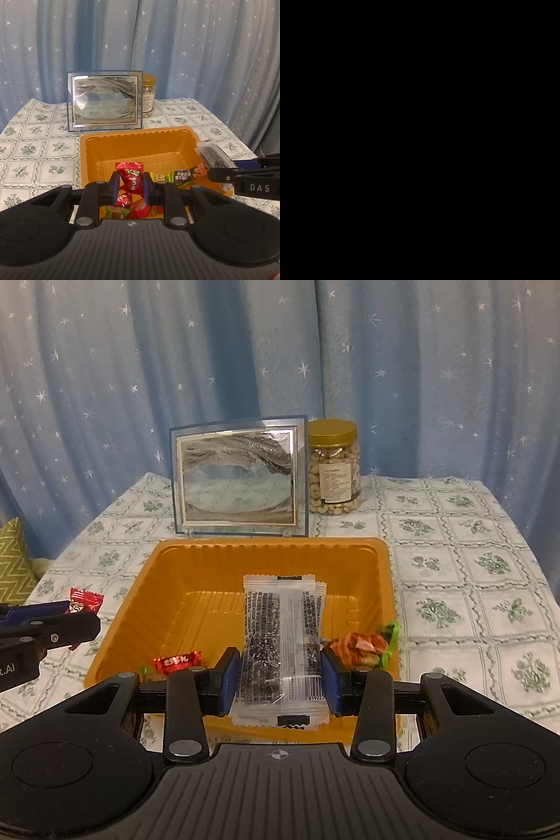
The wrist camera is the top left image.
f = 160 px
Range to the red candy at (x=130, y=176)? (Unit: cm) I'd say 15.4 cm.
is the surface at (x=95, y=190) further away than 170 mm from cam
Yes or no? no
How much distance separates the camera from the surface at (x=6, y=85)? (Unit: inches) 18.8 in or so.
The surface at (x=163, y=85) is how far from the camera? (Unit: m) I'd say 0.732 m.
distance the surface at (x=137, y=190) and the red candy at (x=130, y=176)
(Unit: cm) About 1.5 cm apart.
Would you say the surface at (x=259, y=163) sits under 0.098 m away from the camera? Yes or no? no
